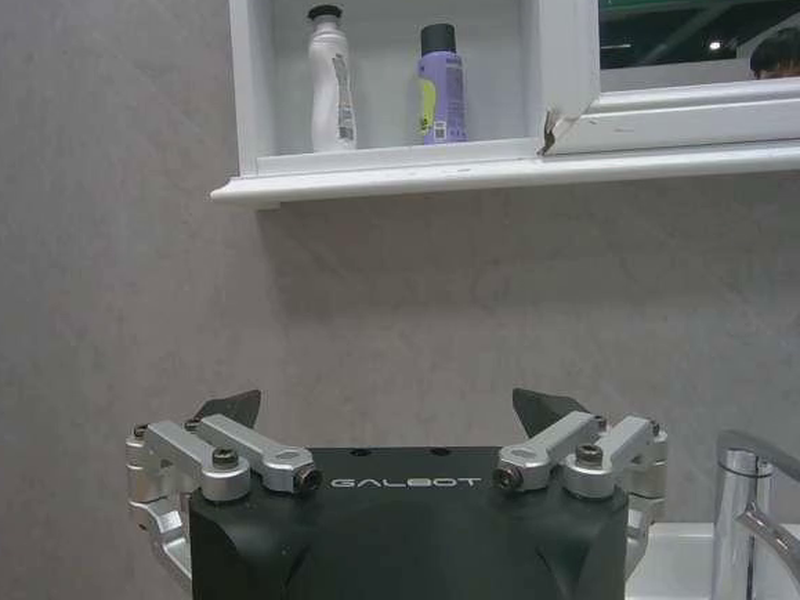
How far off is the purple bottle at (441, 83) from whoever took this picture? Somewhere near 40.1 cm.
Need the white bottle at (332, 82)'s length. 11.2 cm.
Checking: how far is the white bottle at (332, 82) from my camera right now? Somewhere near 40.4 cm.
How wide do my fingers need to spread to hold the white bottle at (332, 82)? Just about 2.8 cm.
